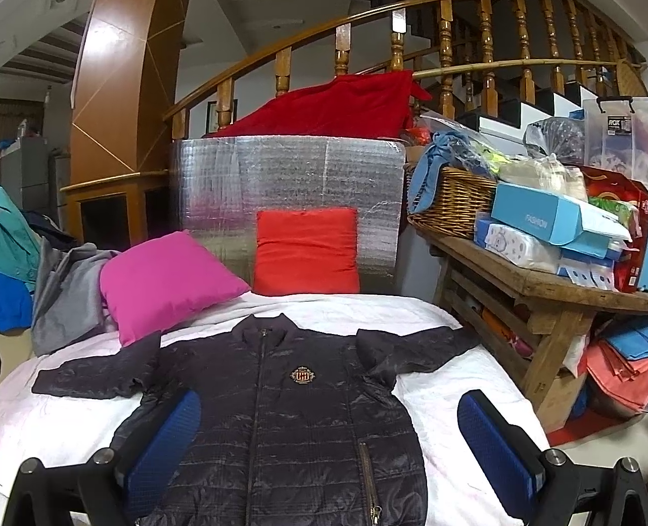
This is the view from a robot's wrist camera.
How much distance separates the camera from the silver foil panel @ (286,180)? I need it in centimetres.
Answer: 127.3
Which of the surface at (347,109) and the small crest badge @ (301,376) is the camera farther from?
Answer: surface at (347,109)
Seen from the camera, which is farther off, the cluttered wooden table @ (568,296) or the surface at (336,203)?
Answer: surface at (336,203)
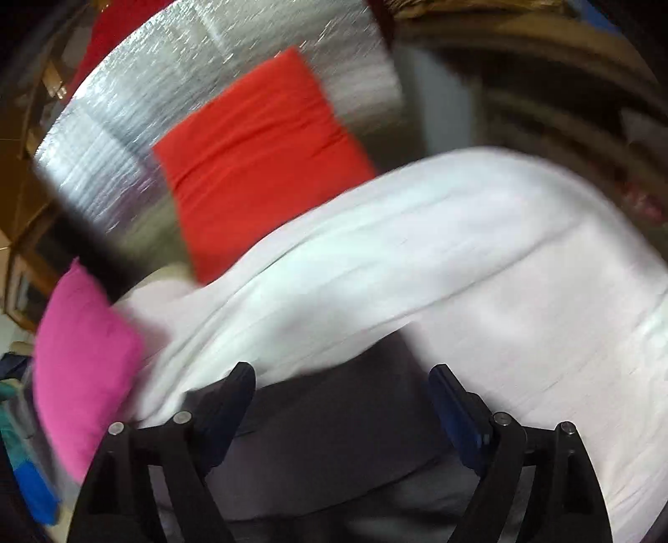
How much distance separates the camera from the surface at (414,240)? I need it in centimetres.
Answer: 29.0
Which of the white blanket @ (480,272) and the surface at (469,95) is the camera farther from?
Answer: surface at (469,95)
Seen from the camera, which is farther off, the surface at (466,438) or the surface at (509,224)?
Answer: surface at (509,224)
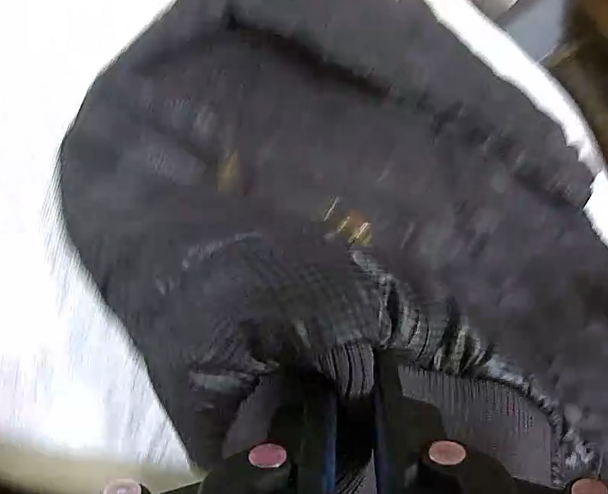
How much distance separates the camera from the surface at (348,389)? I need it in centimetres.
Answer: 10.1
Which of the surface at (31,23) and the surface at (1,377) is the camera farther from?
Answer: surface at (31,23)
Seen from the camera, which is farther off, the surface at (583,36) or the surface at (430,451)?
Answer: surface at (583,36)
